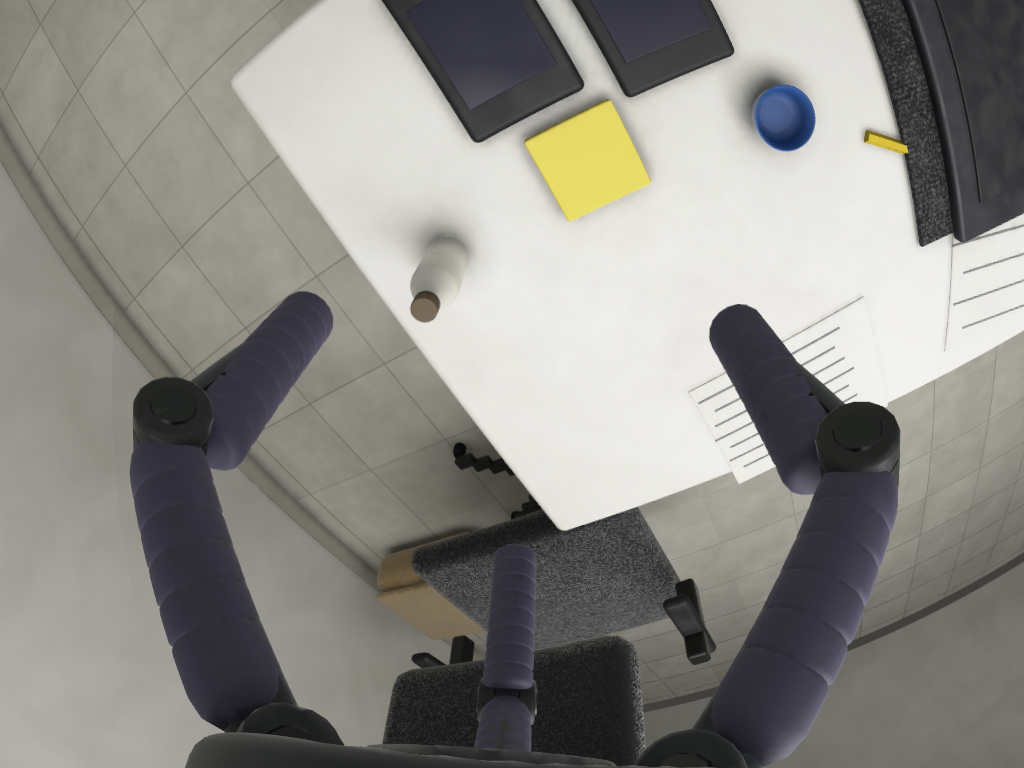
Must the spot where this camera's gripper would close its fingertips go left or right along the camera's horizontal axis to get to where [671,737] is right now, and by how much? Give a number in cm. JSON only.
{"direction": "right", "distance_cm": 1.7}

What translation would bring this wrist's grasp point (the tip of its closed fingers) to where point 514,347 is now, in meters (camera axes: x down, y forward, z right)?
(-0.054, 0.506, 0.002)

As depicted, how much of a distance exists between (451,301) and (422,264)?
0.048 m

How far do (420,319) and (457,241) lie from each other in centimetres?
13.5

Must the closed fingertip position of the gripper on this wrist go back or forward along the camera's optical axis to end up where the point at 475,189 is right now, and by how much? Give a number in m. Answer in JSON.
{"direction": "forward", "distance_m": 0.393}

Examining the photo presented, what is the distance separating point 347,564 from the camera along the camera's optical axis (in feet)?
6.896

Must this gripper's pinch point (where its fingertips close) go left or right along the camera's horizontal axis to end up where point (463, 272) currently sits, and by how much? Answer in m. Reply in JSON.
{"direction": "left", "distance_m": 0.053}

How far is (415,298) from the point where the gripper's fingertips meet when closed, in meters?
0.347

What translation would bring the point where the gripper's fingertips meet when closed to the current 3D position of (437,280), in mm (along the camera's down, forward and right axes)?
(-107, 346, -73)

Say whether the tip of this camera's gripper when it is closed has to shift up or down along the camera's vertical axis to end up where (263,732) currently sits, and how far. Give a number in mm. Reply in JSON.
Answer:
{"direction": "down", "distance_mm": 31}

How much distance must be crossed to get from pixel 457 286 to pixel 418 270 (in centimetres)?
4.2

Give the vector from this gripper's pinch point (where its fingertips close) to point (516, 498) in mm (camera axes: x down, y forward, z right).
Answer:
(423, 1757, 15)

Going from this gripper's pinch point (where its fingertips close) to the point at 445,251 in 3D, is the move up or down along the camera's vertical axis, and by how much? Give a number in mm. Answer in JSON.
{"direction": "up", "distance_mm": 147}

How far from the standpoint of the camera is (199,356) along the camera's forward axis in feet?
5.223

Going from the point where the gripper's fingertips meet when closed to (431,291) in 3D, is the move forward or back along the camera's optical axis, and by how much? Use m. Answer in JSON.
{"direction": "forward", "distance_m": 0.338}

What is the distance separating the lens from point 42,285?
117.9cm

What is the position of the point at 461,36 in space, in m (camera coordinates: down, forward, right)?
(-0.337, 0.413, -0.049)

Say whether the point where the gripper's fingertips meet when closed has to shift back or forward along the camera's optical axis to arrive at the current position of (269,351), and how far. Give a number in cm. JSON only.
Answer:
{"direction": "back", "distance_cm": 4.0}

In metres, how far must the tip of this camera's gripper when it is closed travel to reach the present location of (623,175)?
0.438

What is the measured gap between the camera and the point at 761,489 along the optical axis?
181.0 centimetres
